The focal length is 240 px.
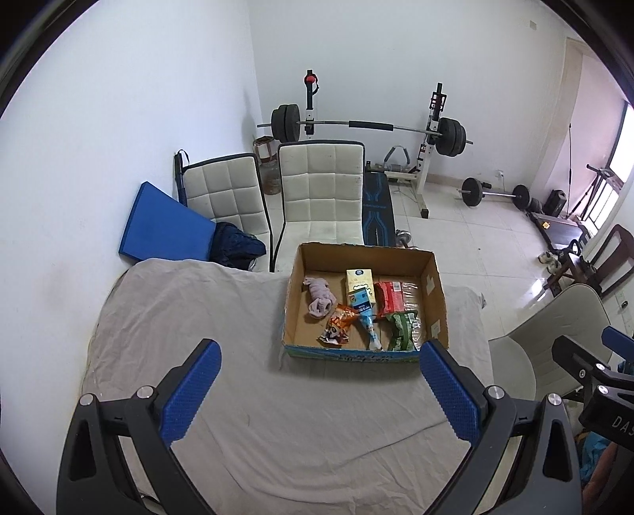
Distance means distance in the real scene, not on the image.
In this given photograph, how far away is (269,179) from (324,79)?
3.288ft

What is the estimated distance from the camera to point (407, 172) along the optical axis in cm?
200.2

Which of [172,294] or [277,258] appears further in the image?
[277,258]

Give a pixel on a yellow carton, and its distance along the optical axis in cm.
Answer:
(358, 282), 56.8 cm

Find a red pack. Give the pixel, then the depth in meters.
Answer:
(387, 298), 0.555 meters

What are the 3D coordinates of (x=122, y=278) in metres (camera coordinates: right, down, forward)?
(-0.655, 0.031, 0.619)

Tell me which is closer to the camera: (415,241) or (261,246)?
(261,246)

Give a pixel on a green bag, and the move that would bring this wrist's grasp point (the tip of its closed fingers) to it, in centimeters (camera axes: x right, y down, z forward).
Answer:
[401, 323], offset (17.7, 8.2, 36.4)

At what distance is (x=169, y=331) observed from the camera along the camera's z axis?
0.537 m

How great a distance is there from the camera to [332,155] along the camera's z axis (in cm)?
98.2

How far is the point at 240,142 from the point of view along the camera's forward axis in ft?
4.914

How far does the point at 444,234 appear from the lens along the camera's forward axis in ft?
5.627

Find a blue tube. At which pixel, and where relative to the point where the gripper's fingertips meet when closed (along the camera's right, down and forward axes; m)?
(367, 318), offset (0.106, 0.074, 0.393)

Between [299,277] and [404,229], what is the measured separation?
138.9cm

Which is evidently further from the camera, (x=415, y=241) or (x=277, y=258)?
(x=415, y=241)

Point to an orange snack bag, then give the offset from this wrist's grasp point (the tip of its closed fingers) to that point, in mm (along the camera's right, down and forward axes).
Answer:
[339, 325], offset (43, 85, 376)

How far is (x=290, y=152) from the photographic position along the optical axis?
0.969m

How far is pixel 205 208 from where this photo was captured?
3.395 feet

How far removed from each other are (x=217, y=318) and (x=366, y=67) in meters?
1.968

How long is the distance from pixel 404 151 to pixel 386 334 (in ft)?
6.136

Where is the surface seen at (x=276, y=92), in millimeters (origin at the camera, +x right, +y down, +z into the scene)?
(-348, -1461, 1607)

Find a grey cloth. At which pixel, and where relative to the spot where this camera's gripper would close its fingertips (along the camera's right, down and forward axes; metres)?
(197, 317), offset (-0.312, 0.089, 0.438)

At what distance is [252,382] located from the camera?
1.559ft
